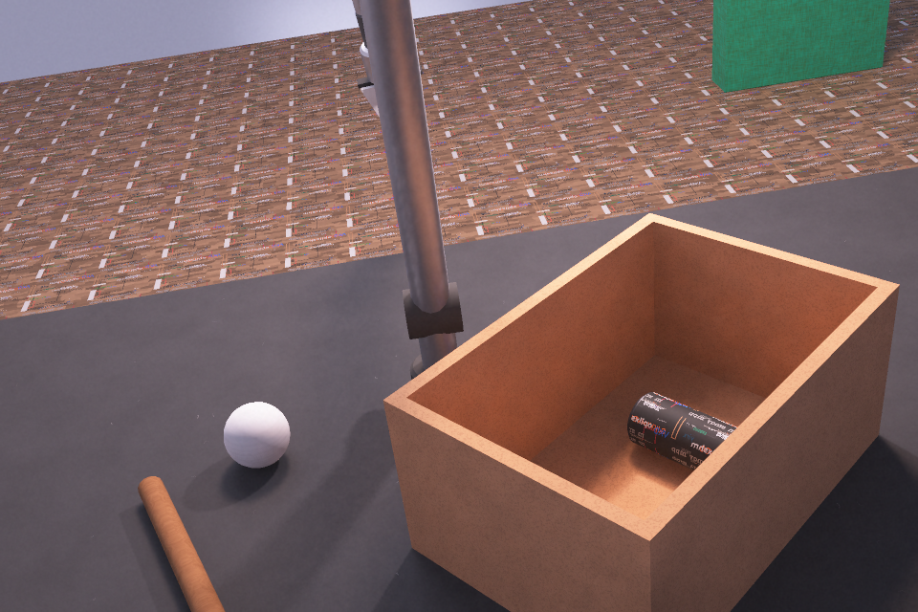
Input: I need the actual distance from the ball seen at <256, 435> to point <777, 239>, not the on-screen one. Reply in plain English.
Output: The straight-line distance between the ball seen at <256, 435> and point <777, 239> is 28 in.
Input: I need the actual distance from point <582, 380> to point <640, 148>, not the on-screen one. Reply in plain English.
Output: The straight-line distance between point <582, 380> and point <640, 148> is 103 in.
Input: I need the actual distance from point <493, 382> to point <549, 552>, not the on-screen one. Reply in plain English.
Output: The straight-line distance between point <493, 382> and point <549, 552> is 8 in.
